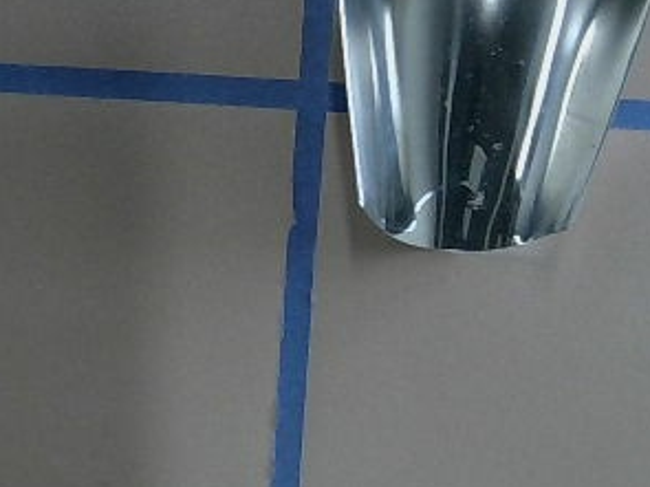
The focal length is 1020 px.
What's the distance from my viewpoint to the spot at pixel (569, 426) (mm)? Just the number.
354
i need the depth for the spot at pixel (371, 153)
Use mm. Just the number.
330
how far apart the steel scoop seen at (501, 12) and the spot at pixel (371, 153)
Use mm. Just the number.
58
What's the depth of the steel scoop seen at (501, 12) in this frame (mm)? Just the number.
314
Estimate the camera's range to the spot at pixel (457, 60). Use mm. Just the number.
319
If I'm looking through this camera, how far away is the spot at pixel (243, 340) (mm)? Just the number.
348
Could you estimate how far the spot at pixel (351, 192) is from the camera (mm)? Just the number.
348
